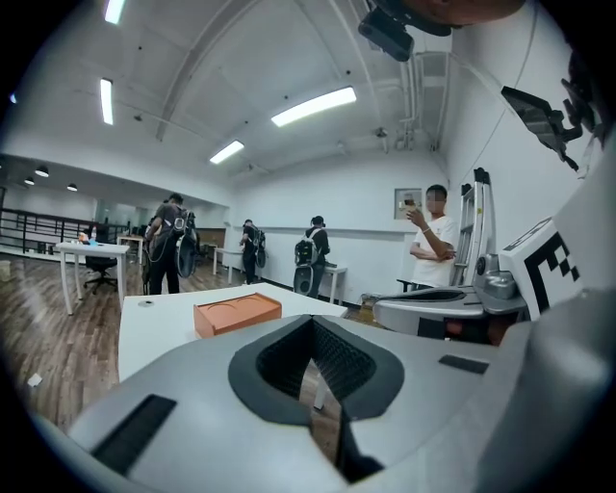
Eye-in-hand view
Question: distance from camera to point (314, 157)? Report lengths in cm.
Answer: Around 300.4 centimetres.

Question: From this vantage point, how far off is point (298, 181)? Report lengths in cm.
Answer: It's roughly 326.8 centimetres from the lens.

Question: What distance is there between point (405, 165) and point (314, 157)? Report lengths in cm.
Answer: Just about 191.4 centimetres.

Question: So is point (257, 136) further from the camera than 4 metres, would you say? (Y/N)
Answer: N

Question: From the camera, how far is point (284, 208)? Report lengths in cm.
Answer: About 343.2 centimetres from the camera.

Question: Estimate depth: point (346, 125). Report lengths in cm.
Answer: It's 211.8 centimetres away.

